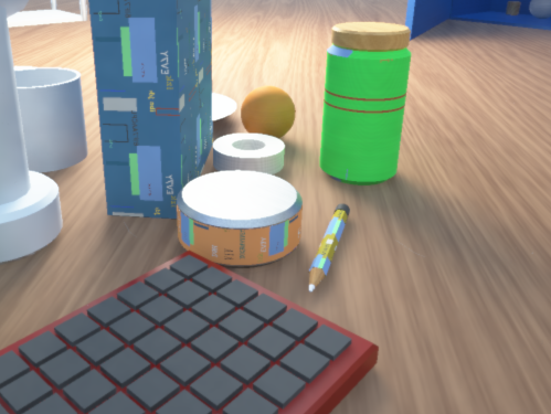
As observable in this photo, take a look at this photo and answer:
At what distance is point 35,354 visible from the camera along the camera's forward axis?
9.70 inches

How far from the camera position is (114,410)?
8.75 inches

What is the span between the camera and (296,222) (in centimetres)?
35.8

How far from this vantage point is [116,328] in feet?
0.874

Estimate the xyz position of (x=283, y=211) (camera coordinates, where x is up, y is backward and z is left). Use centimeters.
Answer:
(-0.2, -34.8, -0.4)

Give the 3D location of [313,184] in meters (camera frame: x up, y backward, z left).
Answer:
(0.019, -0.473, -0.031)

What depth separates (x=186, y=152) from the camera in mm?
402

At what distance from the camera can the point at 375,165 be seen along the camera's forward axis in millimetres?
462

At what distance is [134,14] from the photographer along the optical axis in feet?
1.115

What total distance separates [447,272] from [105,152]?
243 millimetres

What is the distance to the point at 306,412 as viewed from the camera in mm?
233

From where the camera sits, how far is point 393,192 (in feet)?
1.525

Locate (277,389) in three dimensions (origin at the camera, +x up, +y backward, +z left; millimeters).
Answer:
(-76, -239, 0)
